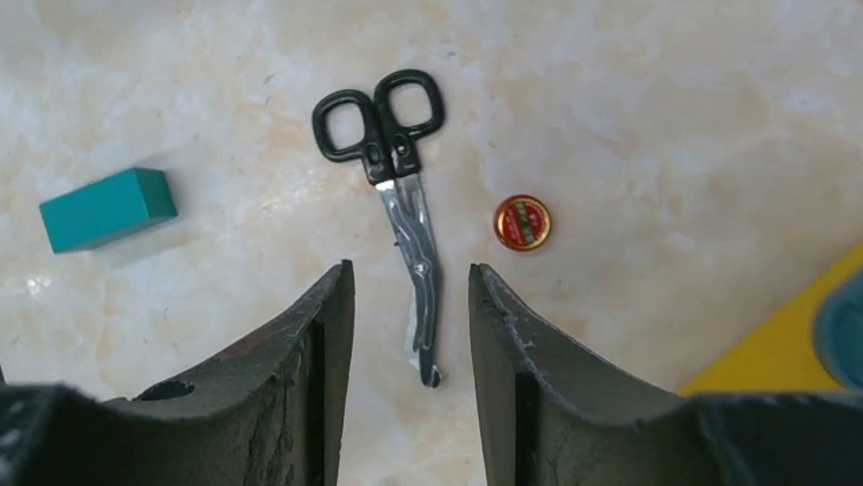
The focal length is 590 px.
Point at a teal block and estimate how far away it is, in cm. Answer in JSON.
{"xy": [121, 205], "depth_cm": 26.3}
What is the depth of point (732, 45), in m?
0.265
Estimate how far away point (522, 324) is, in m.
0.104
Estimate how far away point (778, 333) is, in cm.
24.2
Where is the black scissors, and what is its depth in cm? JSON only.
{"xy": [384, 150], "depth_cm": 27.3}
